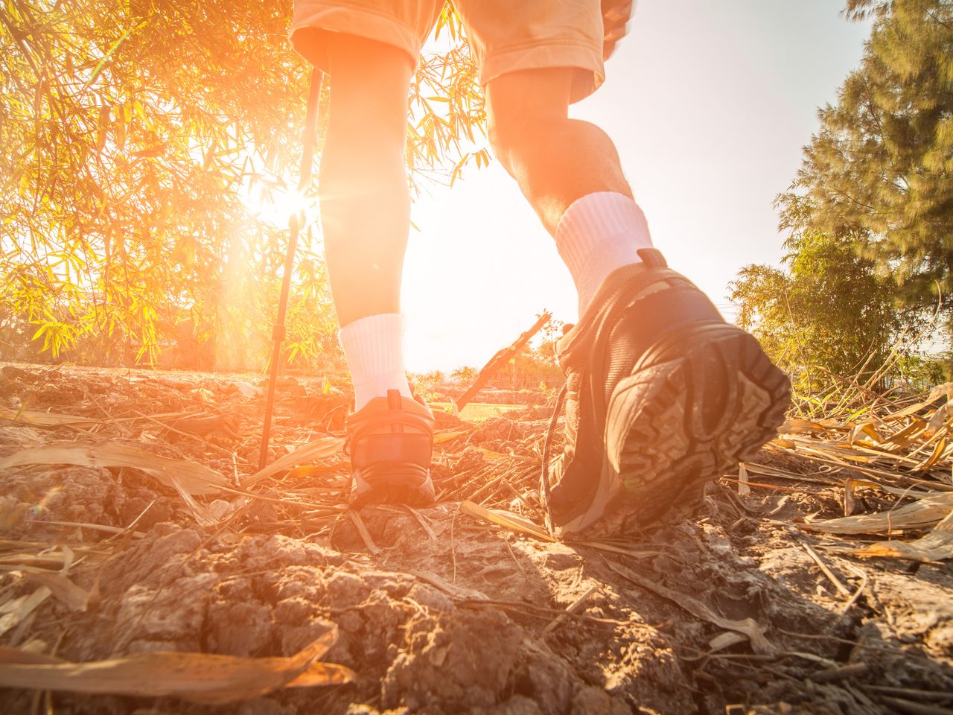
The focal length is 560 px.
[request] What's the minimum gripper opening that fits around the shoe sole located at column 690, row 417?
[reply] I'd put it at 10.0 centimetres.
[request] For a two-finger grasp, how wide is the white sock located at column 601, row 239?
[reply] 8.1 centimetres, roughly.
[request] What is the true 3D distance from the trekking pole located at column 289, row 258 to the white sock located at column 601, row 239?
[reply] I'd say 44.4 centimetres.
[request] Is the black hiking shoe located at column 657, row 399 nearer to the camera than the white sock located at column 601, row 239, or the other way round?
[reply] Looks like the black hiking shoe.
[request] From this vantage point, how far off is the shoe sole located at column 690, row 417?
[reply] Somewhere near 39.6 centimetres.
